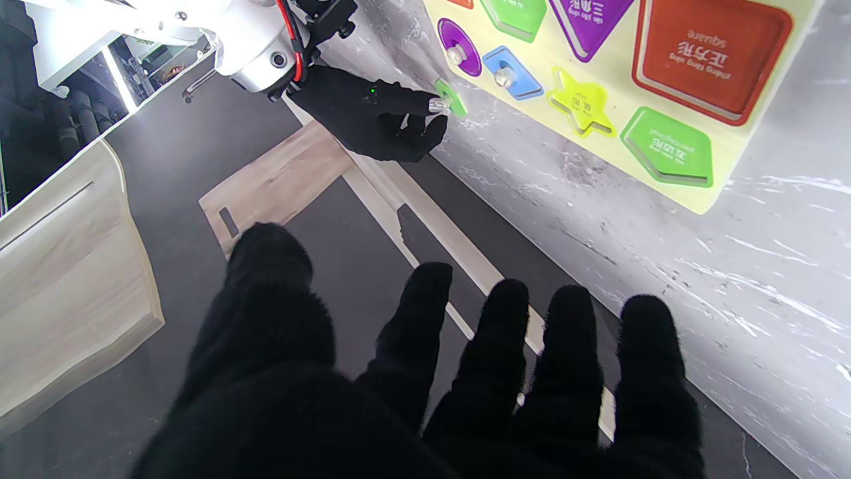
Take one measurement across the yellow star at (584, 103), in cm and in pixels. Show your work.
Actual size ≈ 5.1 cm
Edge pixels: (553, 69), (613, 136)
Size in pixels = √((613 − 553)² + (136 − 69)²) = 90 px
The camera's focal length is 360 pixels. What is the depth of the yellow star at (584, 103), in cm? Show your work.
Distance = focal length × actual size / size in pixels = 360 × 5.1 / 90 = 20.4 cm
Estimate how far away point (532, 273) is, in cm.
54.1
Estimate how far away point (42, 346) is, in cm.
77.3
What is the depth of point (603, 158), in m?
0.228
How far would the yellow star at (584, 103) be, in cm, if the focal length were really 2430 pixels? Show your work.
Distance = focal length × actual size / size in pixels = 2430 × 5.1 / 90 = 137.7 cm
